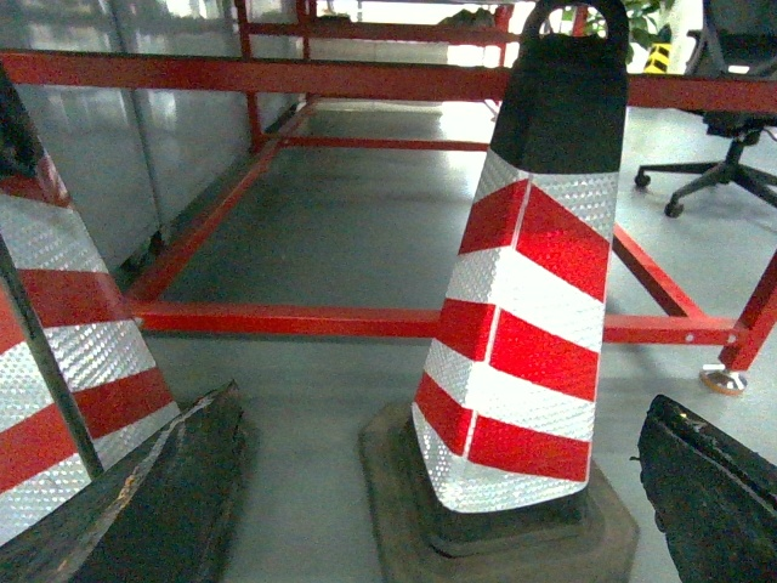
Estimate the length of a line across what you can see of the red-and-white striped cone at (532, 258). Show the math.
Actual span ≈ 16.0 cm
Edges: (459, 251), (607, 266)
Apparent span = √((607 − 459)² + (266 − 251)²) = 149 px
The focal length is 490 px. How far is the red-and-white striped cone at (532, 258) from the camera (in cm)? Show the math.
Distance = focal length × actual span ÷ apparent span = 490 × 16.0 ÷ 149 = 52.6 cm
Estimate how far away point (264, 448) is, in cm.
79.3
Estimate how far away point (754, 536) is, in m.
0.069
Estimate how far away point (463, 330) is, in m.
0.559
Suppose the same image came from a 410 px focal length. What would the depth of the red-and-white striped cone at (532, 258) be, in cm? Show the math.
Distance = focal length × actual span ÷ apparent span = 410 × 16.0 ÷ 149 = 44.0 cm
